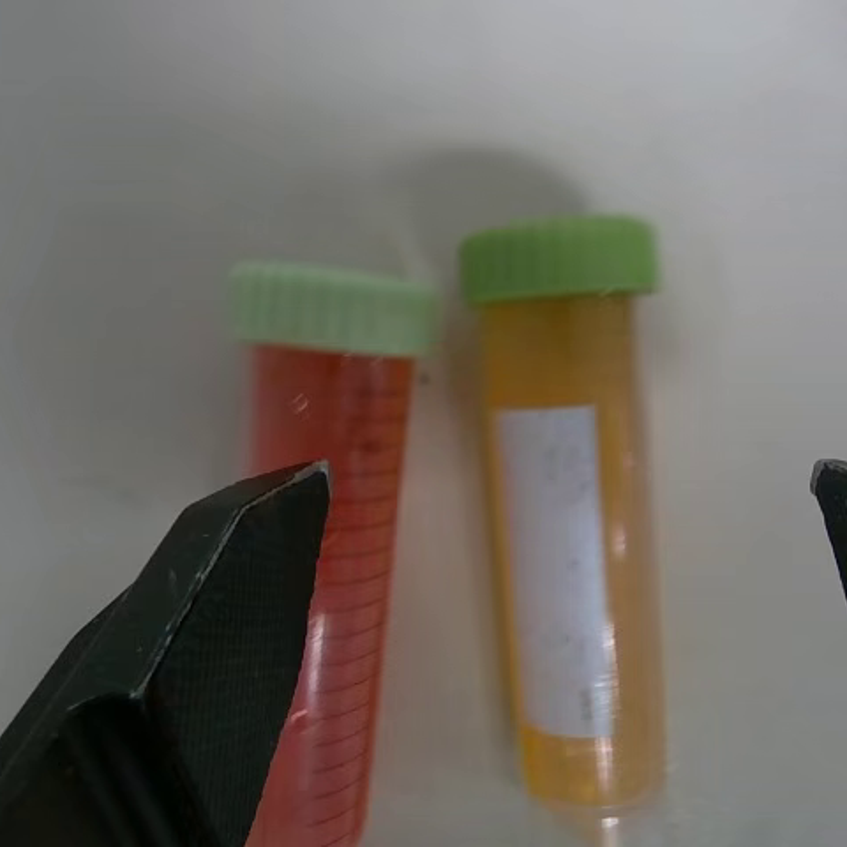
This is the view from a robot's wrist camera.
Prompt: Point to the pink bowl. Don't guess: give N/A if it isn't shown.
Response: N/A

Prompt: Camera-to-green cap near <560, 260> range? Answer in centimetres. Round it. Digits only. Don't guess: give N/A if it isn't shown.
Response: 12

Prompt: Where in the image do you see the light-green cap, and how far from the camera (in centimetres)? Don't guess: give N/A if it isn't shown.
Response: <334, 311>, 11 centimeters

